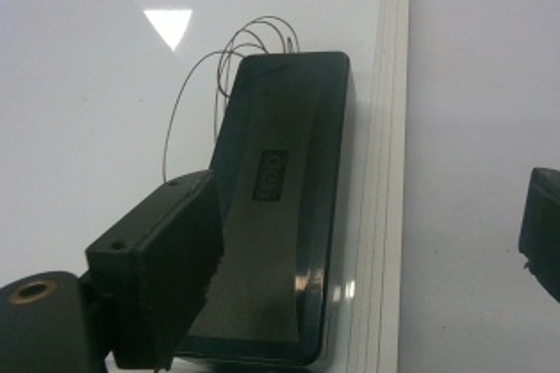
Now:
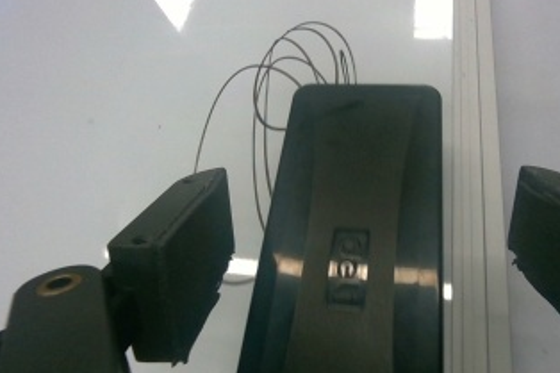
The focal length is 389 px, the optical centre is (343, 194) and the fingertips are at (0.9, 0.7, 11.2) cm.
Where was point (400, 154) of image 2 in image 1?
[315, 99]
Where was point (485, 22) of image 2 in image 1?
[404, 10]
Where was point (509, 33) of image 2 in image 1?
[426, 19]
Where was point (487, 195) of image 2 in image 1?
[393, 153]
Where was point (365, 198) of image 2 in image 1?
[286, 130]
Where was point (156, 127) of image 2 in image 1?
[138, 101]
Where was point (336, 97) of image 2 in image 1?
[271, 62]
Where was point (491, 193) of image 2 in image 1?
[395, 153]
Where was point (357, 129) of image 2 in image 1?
[285, 84]
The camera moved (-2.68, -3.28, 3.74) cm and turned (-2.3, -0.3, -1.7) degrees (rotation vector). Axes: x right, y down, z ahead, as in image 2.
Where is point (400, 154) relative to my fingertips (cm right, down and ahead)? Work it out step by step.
Match in image 1: (315, 99)
Lens distortion: small
With the camera's turn undone = (315, 99) rotated by (2.3, 0.3, 1.7) degrees = (320, 82)
Disparity in x = 320 - 400 = -80 px
Pixels from centre = 320 - 343 = -23 px
Depth = (focal length × move right - pixels from centre × move ahead) / disparity = (389 × (-2.68) - (-23) × 3.74) / (-80) = (-1042.52 - (-86.02)) / (-80) = -956.5 / (-80) = 12.0 cm
Right of the camera = (x - centre x) × depth / focal length = (400 - 343) × 12.0 / 389 = 1.8 cm
Down from the camera = (y - centre y) × depth / focal length = (154 - 194) × 12.0 / 389 = -1.2 cm
From the fingertips = (right, down, depth) - fingertips = (1.8, -1.2, 12.0) - (0.9, 0.7, 11.2) = (0.9, -1.9, 0.8) cm
Would the fingertips close on that exact spot? maybe
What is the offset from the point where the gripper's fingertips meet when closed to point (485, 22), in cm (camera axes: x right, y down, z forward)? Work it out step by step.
Match in image 1: (404, 10)
Lens distortion: small
With the camera's turn undone = (404, 10) rotated by (2.3, 0.3, 1.7) degrees = (413, -8)
Disparity in x = 413 - 485 = -72 px
Pixels from centre = 413 - 343 = 70 px
Depth = (focal length × move right - pixels from centre × move ahead) / disparity = (389 × (-2.68) - 70 × 3.74) / (-72) = (-1042.52 - 261.8) / (-72) = -1304.32 / (-72) = 18.1 cm
Right of the camera = (x - centre x) × depth / focal length = (485 - 343) × 18.1 / 389 = 6.6 cm
Down from the camera = (y - centre y) × depth / focal length = (22 - 194) × 18.1 / 389 = -8.0 cm
From the fingertips = (right, down, depth) - fingertips = (6.6, -8.0, 18.1) - (0.9, 0.7, 11.2) = (5.7, -8.7, 6.9) cm
Would the fingertips close on that exact spot? no
